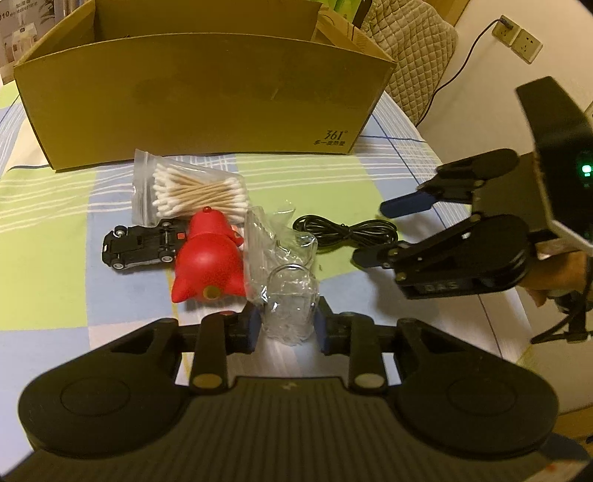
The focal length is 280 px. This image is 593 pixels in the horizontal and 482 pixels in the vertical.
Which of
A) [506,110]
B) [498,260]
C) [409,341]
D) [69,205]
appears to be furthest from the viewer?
[506,110]

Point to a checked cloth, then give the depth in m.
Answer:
[55, 282], 0.154 m

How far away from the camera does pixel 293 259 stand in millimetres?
149

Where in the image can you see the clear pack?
[287,282]

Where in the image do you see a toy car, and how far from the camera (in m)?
(143, 247), 0.174 m

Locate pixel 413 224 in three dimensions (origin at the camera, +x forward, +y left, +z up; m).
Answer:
(0.288, -0.130, 0.018)

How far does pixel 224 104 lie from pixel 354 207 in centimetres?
15.9

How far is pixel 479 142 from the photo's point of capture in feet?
2.305

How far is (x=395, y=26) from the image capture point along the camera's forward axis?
0.547 m

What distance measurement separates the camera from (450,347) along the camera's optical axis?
7.4 cm

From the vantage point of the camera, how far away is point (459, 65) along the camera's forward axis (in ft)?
2.190

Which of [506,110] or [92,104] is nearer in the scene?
[92,104]

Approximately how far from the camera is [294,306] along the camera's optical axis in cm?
13.5

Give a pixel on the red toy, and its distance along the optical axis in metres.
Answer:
[209, 263], 0.158 metres

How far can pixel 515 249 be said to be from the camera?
0.361 feet

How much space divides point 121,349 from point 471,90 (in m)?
1.006

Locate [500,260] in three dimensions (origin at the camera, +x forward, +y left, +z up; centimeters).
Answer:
(11.4, -10.6, -1.1)

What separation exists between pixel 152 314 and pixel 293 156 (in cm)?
20.8

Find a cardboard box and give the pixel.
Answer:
(207, 100)

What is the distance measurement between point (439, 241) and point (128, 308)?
0.704ft

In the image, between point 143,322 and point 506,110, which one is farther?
point 506,110

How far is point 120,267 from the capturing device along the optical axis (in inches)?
6.62
